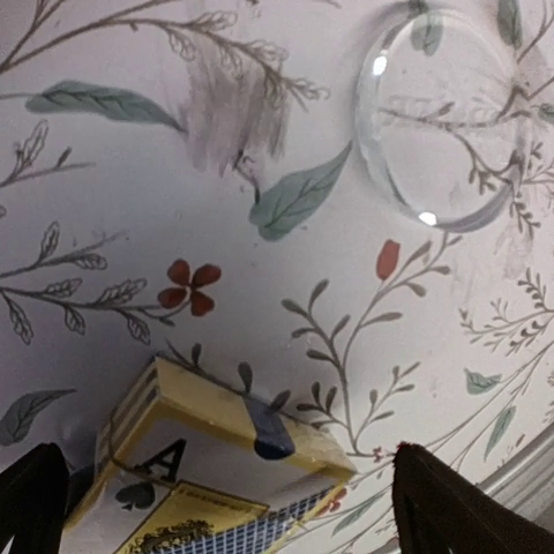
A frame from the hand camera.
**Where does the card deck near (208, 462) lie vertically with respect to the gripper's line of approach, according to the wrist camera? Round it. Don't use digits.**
one centimetre up

